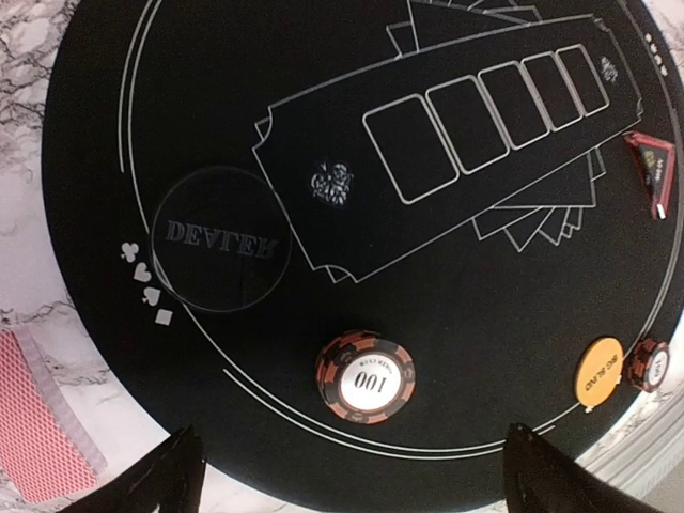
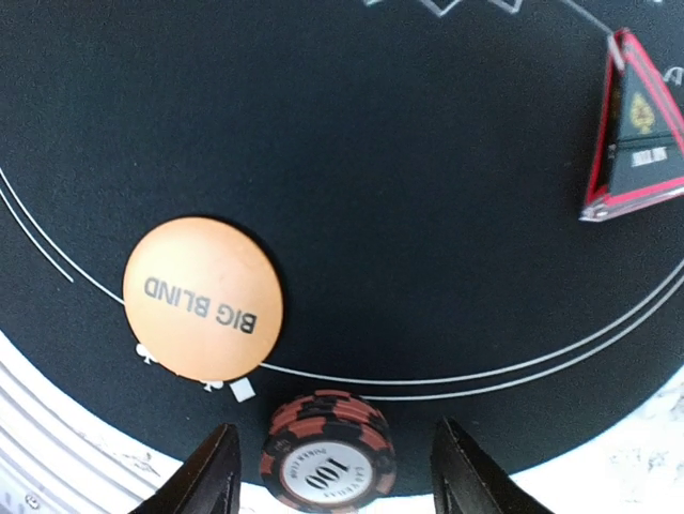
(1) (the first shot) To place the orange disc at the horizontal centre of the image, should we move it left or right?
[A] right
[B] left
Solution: B
